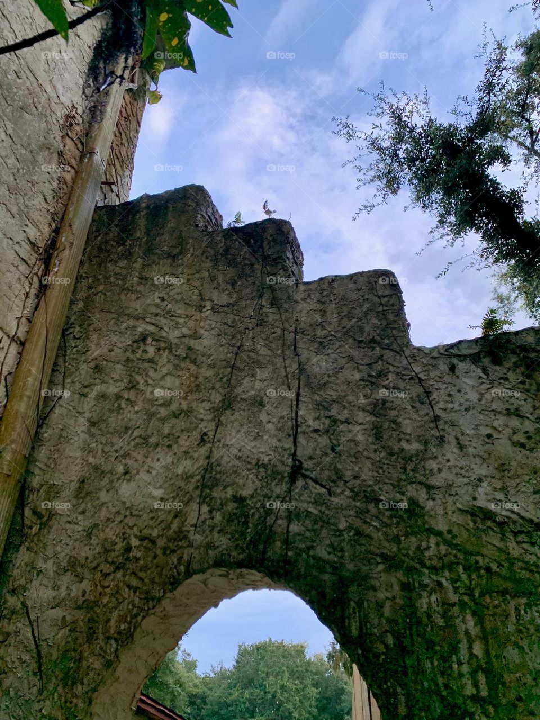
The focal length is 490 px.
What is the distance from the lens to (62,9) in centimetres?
99

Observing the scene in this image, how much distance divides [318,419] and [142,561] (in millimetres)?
1018

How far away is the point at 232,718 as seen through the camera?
16922 millimetres

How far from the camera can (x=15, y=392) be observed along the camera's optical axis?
255cm

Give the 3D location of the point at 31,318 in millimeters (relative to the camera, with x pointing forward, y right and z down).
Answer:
(2740, -1341, -232)

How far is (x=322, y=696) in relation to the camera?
17469mm

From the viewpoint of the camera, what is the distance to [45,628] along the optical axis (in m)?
2.10

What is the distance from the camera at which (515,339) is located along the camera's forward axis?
230 centimetres

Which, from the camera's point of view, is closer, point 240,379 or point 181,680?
point 240,379

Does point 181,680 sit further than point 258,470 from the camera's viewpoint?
Yes

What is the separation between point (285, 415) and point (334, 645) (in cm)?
1070

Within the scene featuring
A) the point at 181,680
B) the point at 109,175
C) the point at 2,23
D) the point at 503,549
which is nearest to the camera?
the point at 503,549

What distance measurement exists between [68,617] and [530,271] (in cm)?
757

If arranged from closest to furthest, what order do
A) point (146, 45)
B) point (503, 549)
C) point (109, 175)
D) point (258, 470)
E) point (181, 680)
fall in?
point (146, 45)
point (503, 549)
point (258, 470)
point (109, 175)
point (181, 680)

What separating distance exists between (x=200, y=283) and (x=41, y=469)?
1298mm

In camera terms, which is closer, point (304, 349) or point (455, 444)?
point (455, 444)

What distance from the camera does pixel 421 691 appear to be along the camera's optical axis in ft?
5.63

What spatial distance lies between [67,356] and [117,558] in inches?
45.6

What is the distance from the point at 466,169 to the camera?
7434 millimetres

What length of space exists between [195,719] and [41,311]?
1946 cm

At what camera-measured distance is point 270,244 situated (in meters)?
2.87

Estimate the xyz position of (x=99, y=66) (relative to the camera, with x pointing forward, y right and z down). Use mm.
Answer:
(3582, -1249, -2158)

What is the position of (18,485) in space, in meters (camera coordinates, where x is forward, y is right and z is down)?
(2.40, -1.24, 0.62)
